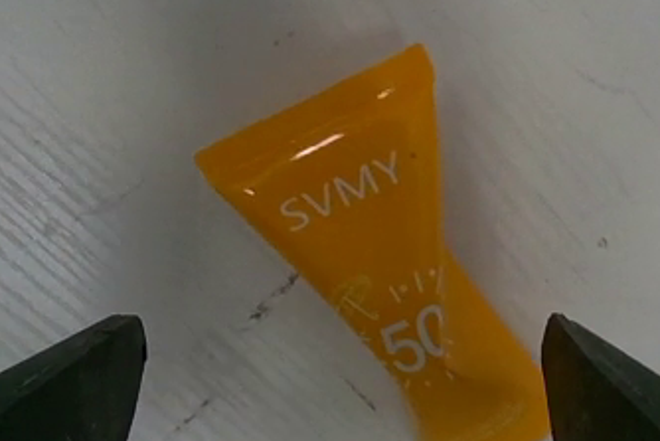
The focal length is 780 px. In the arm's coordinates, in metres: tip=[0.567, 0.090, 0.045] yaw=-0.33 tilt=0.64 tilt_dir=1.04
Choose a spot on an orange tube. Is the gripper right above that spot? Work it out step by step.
Orange tube: pixel (378, 277)
Going straight down, the gripper lands at: (341, 331)
Error right in the image: about 0.006 m
Error up in the image: about 0.013 m
Image right, in the arm's axes = (cos(yaw), sin(yaw)) = (cos(-0.33), sin(-0.33)) = (0.946, -0.324)
Image up, in the arm's axes = (-sin(yaw), cos(yaw)) = (0.324, 0.946)
Move = error right * image right + error up * image up = 0.006 * (0.946, -0.324) + 0.013 * (0.324, 0.946) = (0.010, 0.010) m
Goal = tip + move = (0.567, 0.090) + (0.010, 0.010) = (0.577, 0.100) m
Distance to move = sqrt(0.010^2 + 0.010^2) = 0.014 m
Lined up (within 0.02 m)? 0.014 < 0.02, so yes
